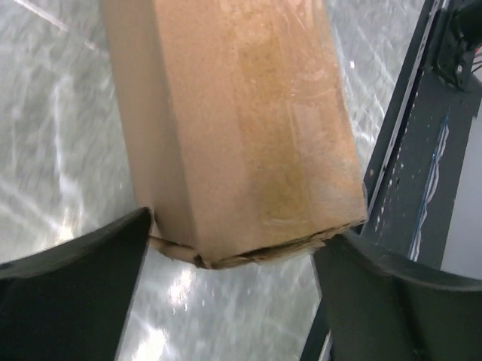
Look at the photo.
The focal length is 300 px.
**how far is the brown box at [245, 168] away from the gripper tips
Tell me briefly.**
The separation between the fingertips and the brown box at [245, 168] measures 0.060 metres.

